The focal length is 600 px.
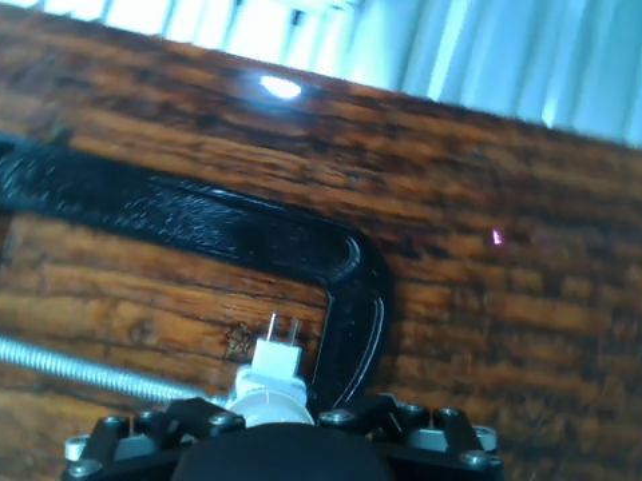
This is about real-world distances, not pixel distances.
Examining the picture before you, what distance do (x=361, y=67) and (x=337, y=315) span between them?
164mm

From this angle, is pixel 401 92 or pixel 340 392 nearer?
pixel 340 392

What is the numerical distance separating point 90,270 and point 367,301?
0.172m

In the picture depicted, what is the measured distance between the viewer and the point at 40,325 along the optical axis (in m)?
0.363

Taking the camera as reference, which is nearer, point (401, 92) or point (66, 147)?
point (66, 147)

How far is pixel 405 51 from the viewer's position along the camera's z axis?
404 mm

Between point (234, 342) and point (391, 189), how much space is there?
0.461ft

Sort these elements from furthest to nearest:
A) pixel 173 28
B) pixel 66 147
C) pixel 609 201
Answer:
pixel 609 201
pixel 173 28
pixel 66 147

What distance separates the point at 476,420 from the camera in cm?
39.1

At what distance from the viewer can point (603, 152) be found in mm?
414

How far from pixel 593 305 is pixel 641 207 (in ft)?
0.243

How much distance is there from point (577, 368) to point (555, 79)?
192mm

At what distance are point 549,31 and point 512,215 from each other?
0.130 metres

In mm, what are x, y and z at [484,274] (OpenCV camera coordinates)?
(106, 22, 398)

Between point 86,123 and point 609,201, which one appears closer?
point 86,123

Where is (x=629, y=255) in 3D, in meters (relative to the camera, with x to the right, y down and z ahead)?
(0.203, 0.010, 0.411)

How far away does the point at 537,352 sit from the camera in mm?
399

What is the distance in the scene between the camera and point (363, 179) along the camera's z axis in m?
0.392

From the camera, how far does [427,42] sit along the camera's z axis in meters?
0.407

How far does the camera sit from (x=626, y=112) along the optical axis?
1.380 ft

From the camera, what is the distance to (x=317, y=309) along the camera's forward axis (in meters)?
0.384

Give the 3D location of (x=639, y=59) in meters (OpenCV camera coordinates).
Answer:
(0.218, -0.124, 0.424)

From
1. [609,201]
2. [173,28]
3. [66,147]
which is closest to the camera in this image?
[66,147]
